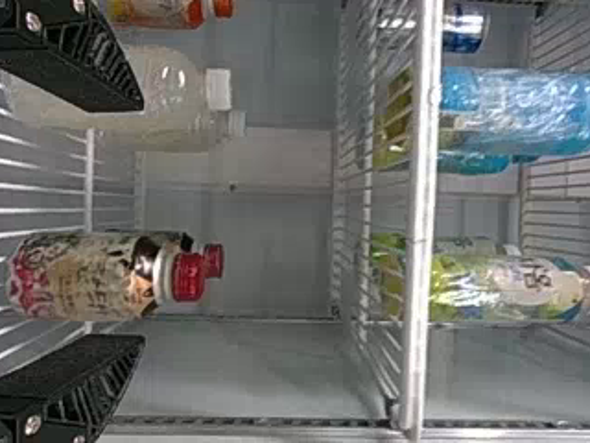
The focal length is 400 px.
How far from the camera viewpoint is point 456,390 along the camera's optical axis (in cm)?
36.8

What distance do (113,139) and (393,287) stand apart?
318mm

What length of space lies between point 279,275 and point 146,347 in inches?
8.64

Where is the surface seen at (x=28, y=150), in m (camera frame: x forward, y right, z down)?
(0.316, -0.214, -0.057)

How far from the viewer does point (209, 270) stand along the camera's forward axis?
1.374 feet

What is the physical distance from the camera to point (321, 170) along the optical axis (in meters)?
0.583

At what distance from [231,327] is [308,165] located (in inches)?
9.86

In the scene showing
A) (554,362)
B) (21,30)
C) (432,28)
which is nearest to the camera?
(21,30)

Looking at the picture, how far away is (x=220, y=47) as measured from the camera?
1.895ft

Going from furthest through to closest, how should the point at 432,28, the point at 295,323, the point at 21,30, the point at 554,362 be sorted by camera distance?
the point at 295,323, the point at 554,362, the point at 432,28, the point at 21,30

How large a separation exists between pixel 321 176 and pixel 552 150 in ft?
1.022

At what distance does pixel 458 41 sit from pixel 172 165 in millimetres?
399

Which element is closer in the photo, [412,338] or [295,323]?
[412,338]

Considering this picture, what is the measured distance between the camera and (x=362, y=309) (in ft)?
1.328

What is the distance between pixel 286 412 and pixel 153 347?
199 mm

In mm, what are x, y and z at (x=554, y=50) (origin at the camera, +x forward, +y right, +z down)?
(560, 363, -240)

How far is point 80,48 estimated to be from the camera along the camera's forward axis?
13.3 centimetres

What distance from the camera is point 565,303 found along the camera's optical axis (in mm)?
309

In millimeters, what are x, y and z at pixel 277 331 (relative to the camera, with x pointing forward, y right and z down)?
(516, -23, 141)

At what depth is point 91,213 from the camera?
0.401 m

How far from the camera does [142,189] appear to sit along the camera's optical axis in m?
0.561

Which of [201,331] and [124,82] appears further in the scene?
[201,331]
